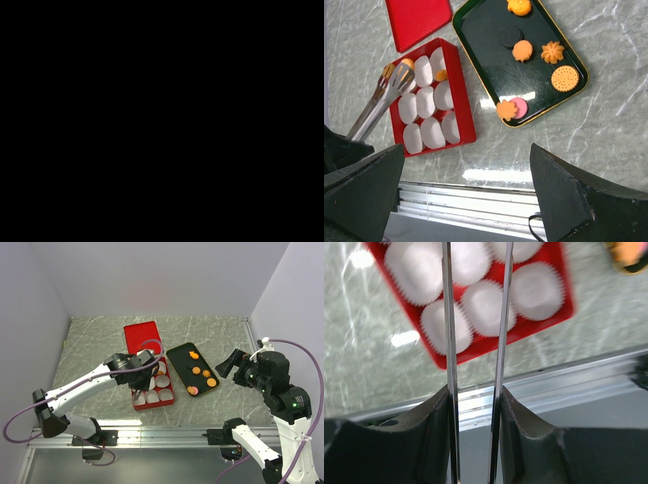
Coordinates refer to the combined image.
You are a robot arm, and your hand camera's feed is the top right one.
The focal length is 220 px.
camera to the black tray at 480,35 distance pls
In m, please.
Approximately 0.507 m.

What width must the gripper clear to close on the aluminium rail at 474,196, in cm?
Approximately 9.7 cm.

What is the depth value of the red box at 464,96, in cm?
Approximately 51.0 cm.

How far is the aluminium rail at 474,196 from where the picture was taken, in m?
Approximately 0.510 m.

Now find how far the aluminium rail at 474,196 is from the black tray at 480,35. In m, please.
Approximately 0.377 m.

